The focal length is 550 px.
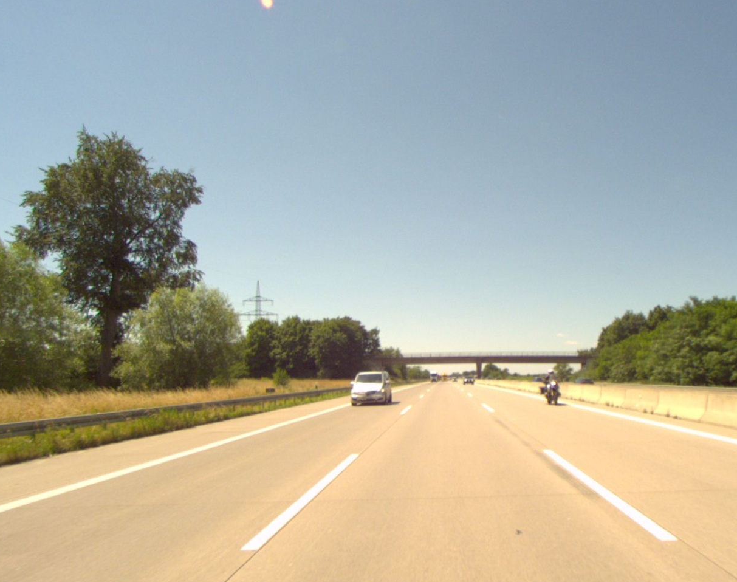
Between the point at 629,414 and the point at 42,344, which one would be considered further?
the point at 42,344

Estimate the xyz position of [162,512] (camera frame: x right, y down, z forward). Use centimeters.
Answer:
(-261, 289, 719)

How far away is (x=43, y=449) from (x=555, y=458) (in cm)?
1100

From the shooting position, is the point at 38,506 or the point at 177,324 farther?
the point at 177,324

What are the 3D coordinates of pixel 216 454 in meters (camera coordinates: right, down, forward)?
(-3.33, 3.74, 12.57)

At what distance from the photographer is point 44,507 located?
7.95m

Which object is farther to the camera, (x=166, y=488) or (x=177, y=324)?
(x=177, y=324)

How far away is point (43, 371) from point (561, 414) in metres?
27.6

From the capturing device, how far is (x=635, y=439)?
1174 cm

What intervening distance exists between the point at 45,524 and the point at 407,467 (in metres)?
5.25

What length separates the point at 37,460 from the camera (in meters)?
12.4

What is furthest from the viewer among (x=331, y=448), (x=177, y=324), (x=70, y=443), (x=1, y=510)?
(x=177, y=324)

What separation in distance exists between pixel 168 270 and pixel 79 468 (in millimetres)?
43828

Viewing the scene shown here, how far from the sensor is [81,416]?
17.2 meters

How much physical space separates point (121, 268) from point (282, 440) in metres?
39.5

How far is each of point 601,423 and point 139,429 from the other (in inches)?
535

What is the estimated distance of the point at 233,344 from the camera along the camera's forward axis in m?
41.8

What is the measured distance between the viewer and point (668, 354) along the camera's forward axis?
2692 inches

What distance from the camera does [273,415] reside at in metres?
25.1

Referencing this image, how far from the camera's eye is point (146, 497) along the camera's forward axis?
26.6ft

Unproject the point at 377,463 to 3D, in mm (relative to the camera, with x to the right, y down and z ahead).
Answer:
(212, 3283, 10095)

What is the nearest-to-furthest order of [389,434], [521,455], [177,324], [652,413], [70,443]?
[521,455]
[70,443]
[389,434]
[652,413]
[177,324]

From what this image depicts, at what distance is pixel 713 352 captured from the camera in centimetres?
5418
